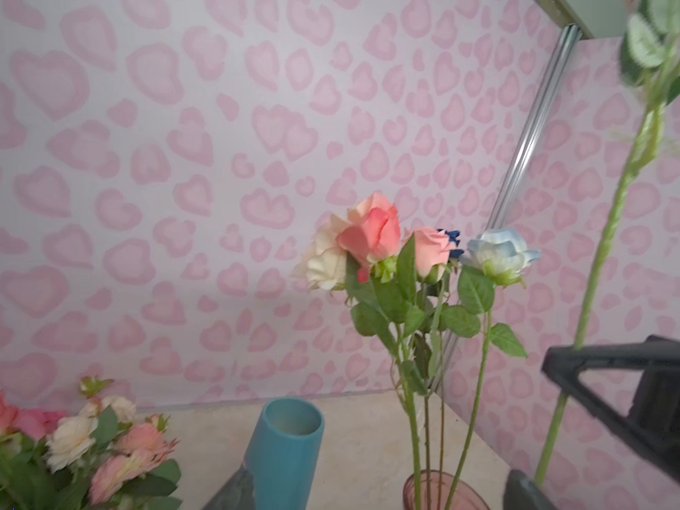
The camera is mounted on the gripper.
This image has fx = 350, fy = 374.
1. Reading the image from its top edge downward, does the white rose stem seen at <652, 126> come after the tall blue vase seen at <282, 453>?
no
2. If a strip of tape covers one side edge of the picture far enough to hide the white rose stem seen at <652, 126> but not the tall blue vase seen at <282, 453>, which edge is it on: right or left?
right
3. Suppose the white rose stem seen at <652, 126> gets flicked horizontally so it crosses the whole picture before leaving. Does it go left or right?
left
